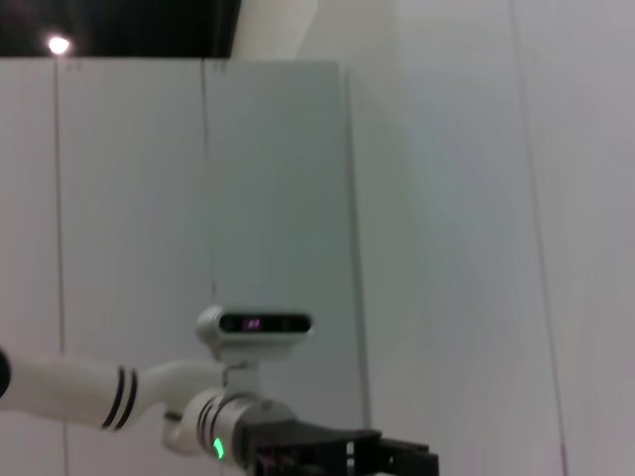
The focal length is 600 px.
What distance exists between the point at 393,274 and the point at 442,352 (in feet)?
0.79

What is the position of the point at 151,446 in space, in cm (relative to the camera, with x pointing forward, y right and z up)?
(137.2, -39.1, -46.9)

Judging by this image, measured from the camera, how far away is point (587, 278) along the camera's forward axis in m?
0.67

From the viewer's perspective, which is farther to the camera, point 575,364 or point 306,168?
point 306,168

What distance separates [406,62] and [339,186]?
46.2 cm

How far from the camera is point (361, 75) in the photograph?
4.487 feet

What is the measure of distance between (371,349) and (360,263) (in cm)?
20.1

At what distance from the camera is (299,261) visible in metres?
1.48

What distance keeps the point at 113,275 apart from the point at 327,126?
64.3 centimetres

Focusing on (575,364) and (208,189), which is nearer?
(575,364)

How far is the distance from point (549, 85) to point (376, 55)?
605 millimetres

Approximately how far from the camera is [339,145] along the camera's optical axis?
5.066 feet

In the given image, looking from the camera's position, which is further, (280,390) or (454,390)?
(280,390)

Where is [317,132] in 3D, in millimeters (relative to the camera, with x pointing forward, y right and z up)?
(1545, -15, 277)

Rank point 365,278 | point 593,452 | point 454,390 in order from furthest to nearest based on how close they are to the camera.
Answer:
point 365,278 → point 454,390 → point 593,452

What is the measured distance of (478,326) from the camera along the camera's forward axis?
89.6 cm

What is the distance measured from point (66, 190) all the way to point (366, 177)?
27.99 inches

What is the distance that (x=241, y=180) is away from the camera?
59.08 inches

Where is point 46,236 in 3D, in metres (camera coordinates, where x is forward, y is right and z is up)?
(1.408, -0.645, 0.008)

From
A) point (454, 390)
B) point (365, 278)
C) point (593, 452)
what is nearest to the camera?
point (593, 452)

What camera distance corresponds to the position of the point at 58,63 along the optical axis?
1487 millimetres

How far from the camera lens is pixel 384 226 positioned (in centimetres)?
124.9

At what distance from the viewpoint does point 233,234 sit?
1.48 metres
